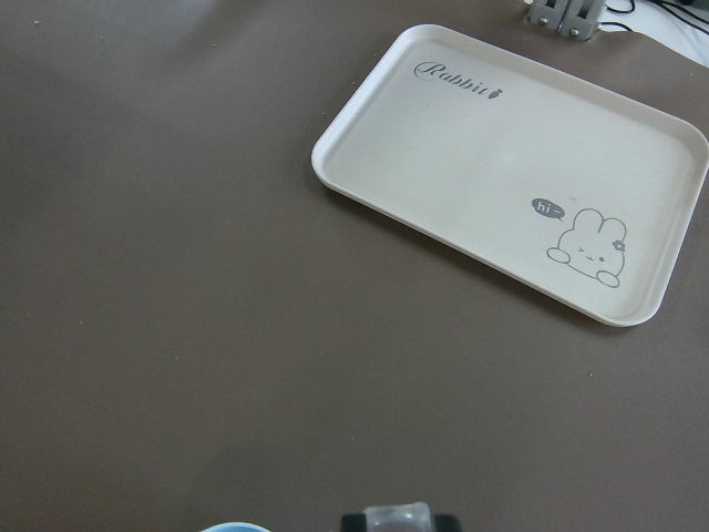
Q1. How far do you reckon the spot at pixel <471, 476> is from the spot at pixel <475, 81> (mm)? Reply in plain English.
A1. Between the spot at pixel <471, 476> and the spot at pixel <475, 81>, the distance is 360 mm.

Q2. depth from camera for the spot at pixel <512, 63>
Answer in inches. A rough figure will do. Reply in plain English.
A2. The depth of the spot at pixel <512, 63> is 20 in.

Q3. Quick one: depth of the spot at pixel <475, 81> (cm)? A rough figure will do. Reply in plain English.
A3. Relative to the camera, the spot at pixel <475, 81> sits at a depth of 50 cm.

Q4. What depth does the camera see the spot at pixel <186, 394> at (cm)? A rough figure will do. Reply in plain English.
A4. The distance between the lens and the spot at pixel <186, 394> is 38 cm.

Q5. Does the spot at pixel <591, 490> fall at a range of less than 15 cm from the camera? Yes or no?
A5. No.

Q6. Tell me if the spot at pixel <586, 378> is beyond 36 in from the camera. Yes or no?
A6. No.

